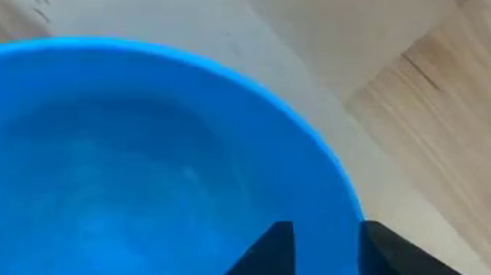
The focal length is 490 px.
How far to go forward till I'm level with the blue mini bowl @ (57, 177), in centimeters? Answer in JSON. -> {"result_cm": 3}
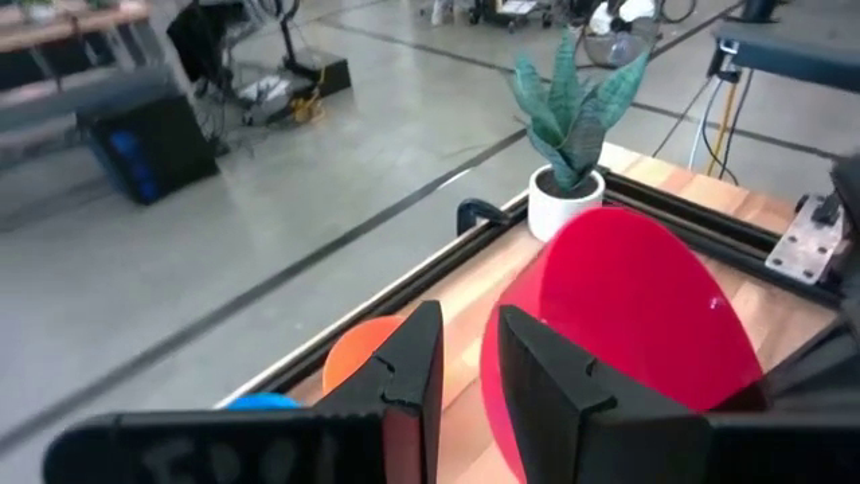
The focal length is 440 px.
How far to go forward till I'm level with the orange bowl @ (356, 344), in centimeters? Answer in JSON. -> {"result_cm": 29}
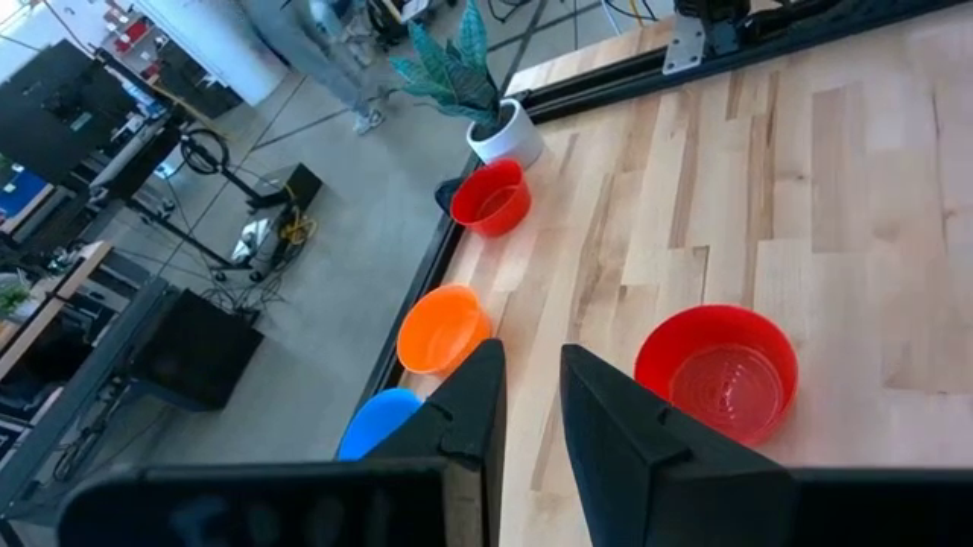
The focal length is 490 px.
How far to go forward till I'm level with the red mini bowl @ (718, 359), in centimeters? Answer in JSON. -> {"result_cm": 28}
